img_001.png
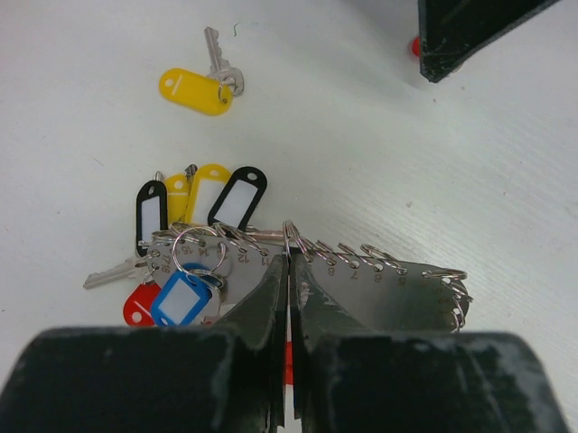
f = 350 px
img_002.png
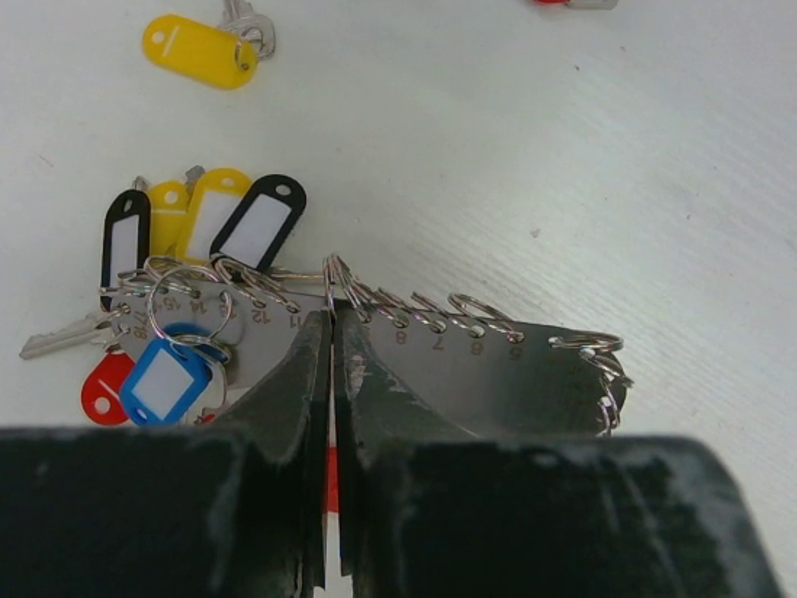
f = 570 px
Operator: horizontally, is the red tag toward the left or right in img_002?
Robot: left
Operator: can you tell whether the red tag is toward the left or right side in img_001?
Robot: left
